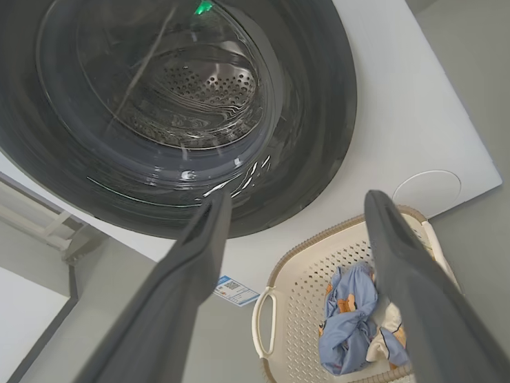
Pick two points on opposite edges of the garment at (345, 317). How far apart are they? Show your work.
Actual span ≈ 7.0 cm
Endpoints: (325, 316), (369, 320)
Span in the image = √((369 − 325)² + (320 − 316)²) = 44 px
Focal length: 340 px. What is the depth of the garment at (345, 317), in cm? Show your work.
Depth = focal length × actual span / span in the image = 340 × 7.0 / 44 = 54.1 cm
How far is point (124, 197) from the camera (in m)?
0.533
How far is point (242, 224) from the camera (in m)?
0.544
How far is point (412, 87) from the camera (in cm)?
43.5
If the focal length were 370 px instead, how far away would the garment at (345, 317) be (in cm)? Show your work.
Depth = focal length × actual span / span in the image = 370 × 7.0 / 44 = 58.9 cm
